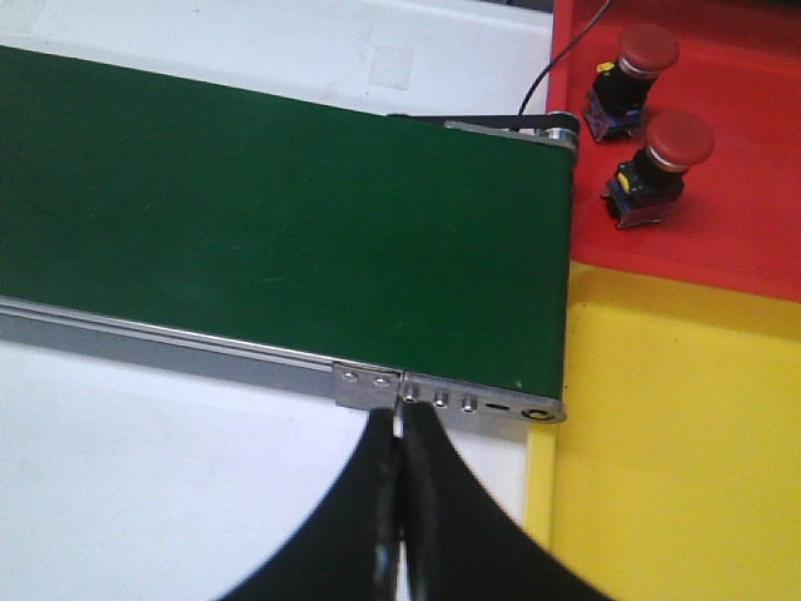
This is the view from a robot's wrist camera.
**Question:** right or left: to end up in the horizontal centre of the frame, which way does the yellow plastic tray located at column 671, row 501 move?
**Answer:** left

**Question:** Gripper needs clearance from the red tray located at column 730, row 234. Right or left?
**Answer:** left

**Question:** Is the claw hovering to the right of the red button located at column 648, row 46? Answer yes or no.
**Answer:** no

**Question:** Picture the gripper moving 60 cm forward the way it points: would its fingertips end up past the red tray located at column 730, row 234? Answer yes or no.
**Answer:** yes

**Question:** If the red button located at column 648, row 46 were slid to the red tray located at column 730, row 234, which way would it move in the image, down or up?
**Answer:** down

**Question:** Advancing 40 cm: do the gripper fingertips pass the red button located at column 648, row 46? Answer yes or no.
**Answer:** yes

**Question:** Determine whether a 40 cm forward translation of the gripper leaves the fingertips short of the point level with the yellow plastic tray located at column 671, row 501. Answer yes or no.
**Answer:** no

